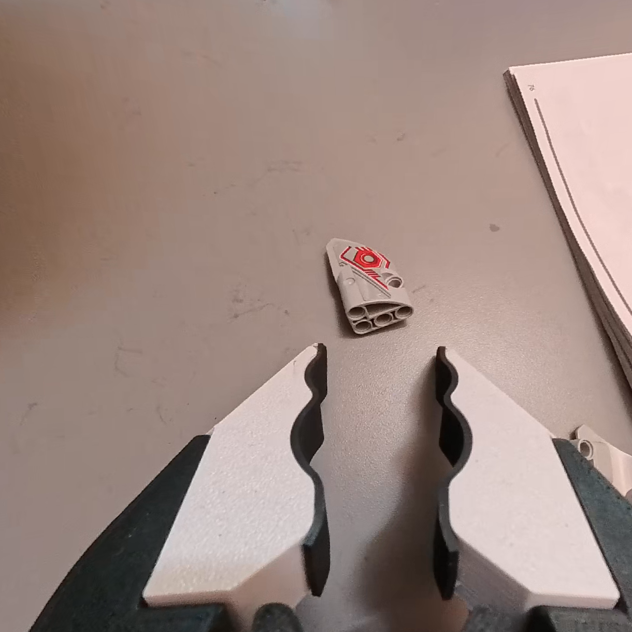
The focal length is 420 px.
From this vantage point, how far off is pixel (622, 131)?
Roughly 183 mm
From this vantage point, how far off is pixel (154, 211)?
Roughly 192 mm
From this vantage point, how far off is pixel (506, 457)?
Roughly 78 mm
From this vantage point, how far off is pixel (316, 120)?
Roughly 205 mm
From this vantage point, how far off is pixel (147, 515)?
Roughly 74 mm
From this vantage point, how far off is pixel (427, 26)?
Roughly 224 mm
